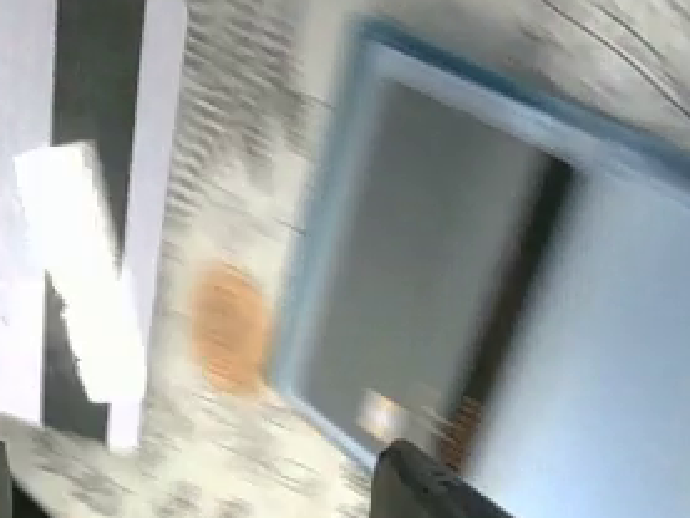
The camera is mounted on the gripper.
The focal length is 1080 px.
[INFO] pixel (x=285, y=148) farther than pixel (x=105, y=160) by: 13.1 cm
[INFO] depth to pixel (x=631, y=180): 20.6 cm
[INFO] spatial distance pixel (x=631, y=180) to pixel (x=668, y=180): 0.7 cm
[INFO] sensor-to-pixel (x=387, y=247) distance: 25.3 cm
